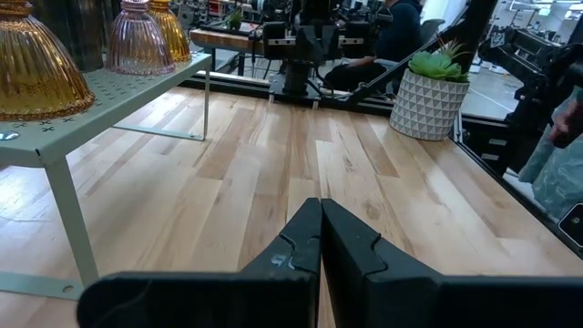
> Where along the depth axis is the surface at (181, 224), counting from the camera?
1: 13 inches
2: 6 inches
1
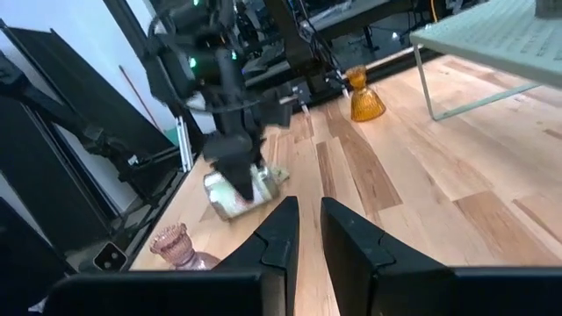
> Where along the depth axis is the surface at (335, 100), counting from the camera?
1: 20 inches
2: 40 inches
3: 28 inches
3
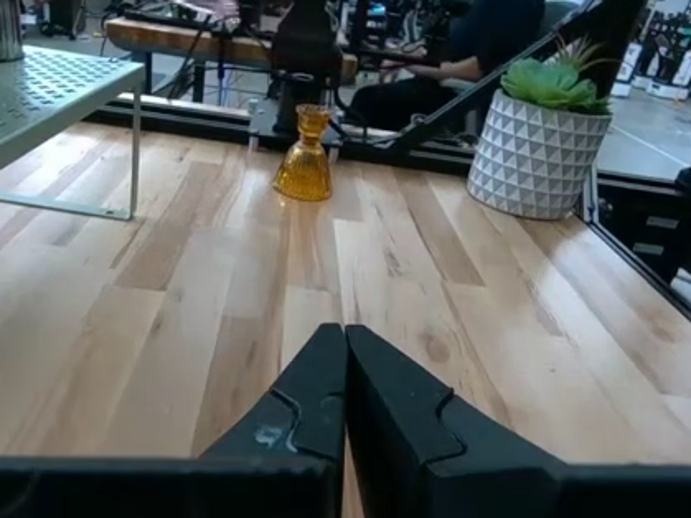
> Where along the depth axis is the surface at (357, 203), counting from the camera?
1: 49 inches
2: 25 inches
2
